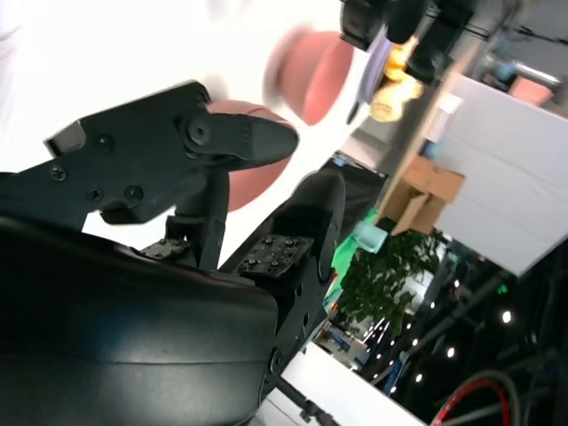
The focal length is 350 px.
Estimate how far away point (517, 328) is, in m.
4.083
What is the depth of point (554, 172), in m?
1.868
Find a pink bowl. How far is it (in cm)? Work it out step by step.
Position in the image: (314, 68)
Opposite edges: (294, 111), (333, 32)
Apparent span = sqrt((333 - 294)^2 + (111 - 32)^2) = 88 px
Real span ≈ 9.5 cm
Distance from the camera = focal length * real span / apparent span = 350 * 9.5 / 88 = 37.8 cm
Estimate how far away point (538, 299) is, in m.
3.897
